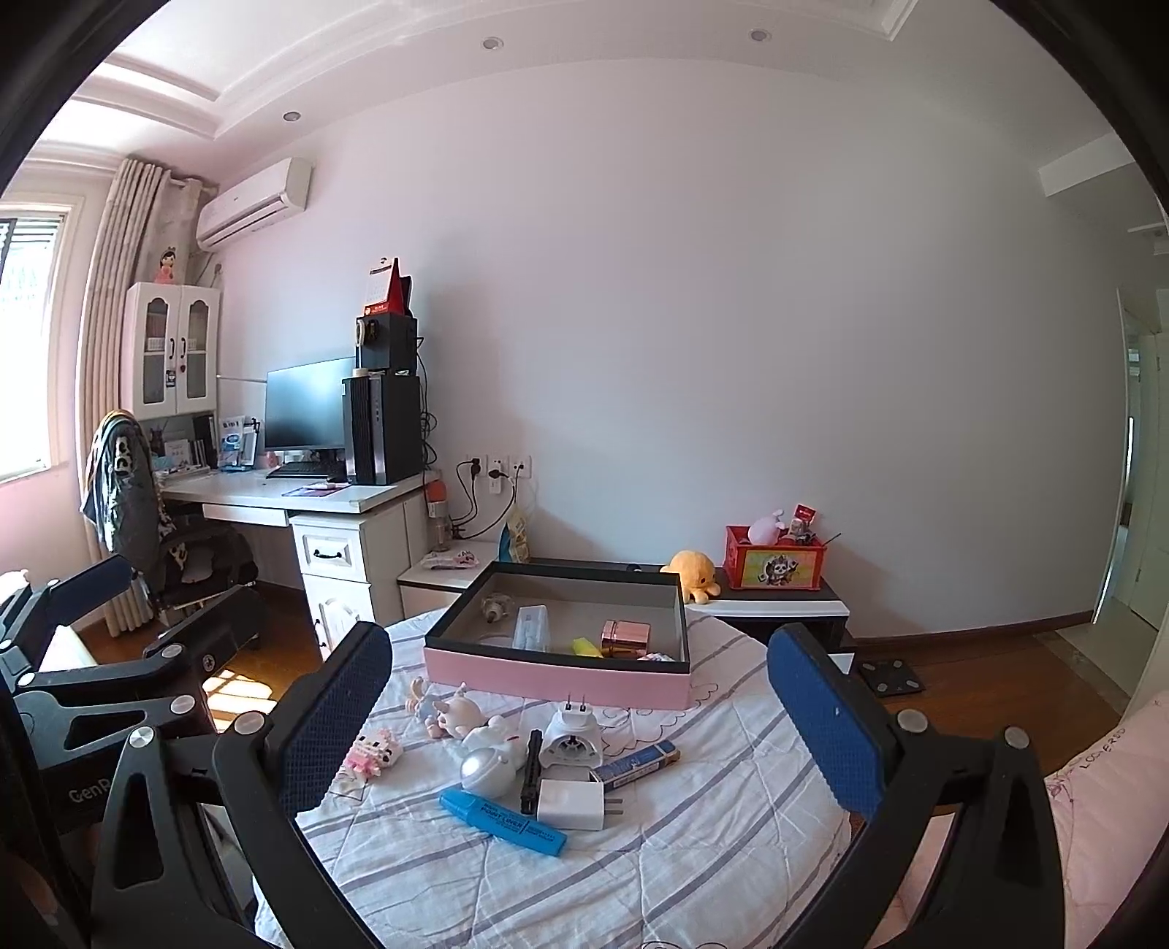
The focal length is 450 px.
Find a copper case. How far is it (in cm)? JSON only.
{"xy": [627, 637], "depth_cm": 49.0}
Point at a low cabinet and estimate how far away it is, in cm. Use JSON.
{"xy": [775, 606], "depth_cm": 129.6}
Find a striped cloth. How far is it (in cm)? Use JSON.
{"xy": [702, 825], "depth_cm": 26.8}
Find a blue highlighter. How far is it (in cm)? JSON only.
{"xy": [503, 822], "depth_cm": 26.6}
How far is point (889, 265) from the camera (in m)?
1.286
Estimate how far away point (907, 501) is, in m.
1.459
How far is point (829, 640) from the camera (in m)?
1.247
